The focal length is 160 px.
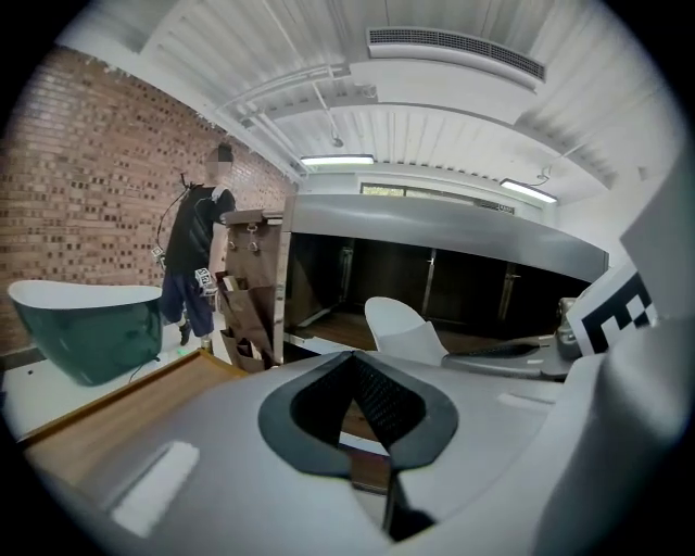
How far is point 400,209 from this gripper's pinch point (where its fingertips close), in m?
0.23

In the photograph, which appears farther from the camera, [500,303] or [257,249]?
[500,303]

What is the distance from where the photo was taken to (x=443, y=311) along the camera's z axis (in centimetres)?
62.4

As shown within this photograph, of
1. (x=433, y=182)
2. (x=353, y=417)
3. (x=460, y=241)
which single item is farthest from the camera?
(x=433, y=182)

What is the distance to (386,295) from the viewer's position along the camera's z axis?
27.41 inches

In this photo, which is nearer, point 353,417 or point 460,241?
point 460,241

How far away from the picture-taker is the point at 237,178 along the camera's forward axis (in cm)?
191.2

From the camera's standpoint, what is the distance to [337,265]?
0.67 m

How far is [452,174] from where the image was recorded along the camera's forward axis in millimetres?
2628

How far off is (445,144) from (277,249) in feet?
10.08

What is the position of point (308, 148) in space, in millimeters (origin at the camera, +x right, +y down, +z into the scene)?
(-744, -2336, 2600)

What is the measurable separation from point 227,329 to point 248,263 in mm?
263

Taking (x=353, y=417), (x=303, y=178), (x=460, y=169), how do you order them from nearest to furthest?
(x=353, y=417), (x=460, y=169), (x=303, y=178)

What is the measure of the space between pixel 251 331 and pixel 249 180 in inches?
106.44

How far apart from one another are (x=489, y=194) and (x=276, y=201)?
439.4 centimetres

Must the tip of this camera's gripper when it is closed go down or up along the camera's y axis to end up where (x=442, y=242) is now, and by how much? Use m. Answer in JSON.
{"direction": "up", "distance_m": 0.101}

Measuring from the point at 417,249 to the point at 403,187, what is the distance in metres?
3.26

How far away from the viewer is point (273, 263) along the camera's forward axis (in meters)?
0.36

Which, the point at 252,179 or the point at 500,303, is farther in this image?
the point at 252,179

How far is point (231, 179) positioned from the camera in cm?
182.6

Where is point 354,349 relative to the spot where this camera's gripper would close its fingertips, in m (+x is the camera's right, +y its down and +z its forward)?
(0.005, 0.115, 0.228)

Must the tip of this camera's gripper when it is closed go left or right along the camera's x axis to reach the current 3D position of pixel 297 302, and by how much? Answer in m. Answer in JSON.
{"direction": "left", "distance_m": 0.135}

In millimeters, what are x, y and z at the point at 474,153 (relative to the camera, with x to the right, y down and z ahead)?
(2048, -1944, 1925)

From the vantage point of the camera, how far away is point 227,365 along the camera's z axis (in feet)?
1.09

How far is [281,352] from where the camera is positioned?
34.3 cm

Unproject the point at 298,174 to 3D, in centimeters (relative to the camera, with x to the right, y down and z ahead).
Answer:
(-109.4, -213.1, 316.2)

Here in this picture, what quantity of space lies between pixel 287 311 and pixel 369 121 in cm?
272.8
